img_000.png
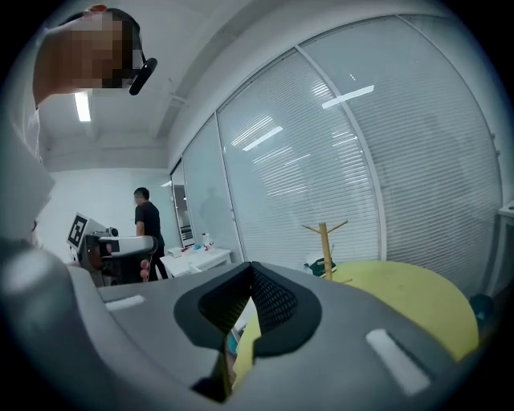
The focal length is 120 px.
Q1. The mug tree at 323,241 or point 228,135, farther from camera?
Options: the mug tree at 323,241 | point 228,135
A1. point 228,135

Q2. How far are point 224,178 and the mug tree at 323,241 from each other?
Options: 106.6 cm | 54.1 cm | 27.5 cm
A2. 106.6 cm

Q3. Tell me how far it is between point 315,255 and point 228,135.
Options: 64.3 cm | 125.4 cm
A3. 125.4 cm

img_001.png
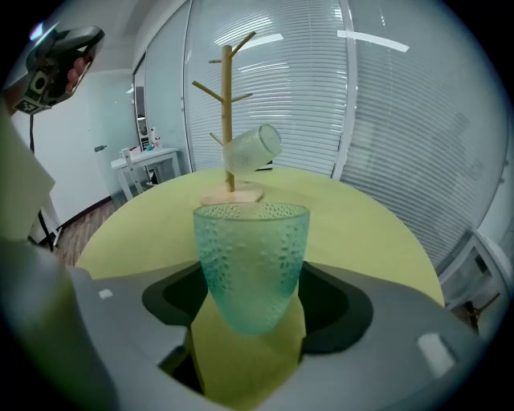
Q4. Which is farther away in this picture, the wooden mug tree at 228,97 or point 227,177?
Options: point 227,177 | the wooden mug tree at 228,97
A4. point 227,177

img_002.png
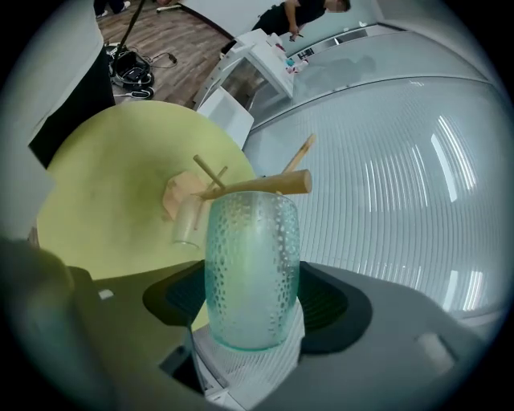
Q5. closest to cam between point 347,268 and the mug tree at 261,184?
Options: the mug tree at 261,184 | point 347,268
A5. the mug tree at 261,184

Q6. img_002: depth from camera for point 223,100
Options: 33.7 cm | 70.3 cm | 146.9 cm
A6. 70.3 cm

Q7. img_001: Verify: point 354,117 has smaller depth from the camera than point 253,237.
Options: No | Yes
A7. No

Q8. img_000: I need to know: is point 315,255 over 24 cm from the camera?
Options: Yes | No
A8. Yes

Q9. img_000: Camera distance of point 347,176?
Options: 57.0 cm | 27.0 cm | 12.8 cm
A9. 57.0 cm

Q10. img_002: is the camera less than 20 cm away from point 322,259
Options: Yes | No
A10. No

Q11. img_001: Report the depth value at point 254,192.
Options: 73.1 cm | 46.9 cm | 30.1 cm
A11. 30.1 cm

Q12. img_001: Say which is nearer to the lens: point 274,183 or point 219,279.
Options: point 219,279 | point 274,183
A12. point 219,279

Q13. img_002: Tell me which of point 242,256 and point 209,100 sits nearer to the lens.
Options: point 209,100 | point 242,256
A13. point 242,256

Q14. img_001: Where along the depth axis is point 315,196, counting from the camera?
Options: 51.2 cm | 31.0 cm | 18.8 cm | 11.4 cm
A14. 31.0 cm

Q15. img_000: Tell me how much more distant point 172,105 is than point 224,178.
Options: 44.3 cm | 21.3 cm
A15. 44.3 cm

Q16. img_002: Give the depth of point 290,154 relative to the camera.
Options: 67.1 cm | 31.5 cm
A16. 67.1 cm

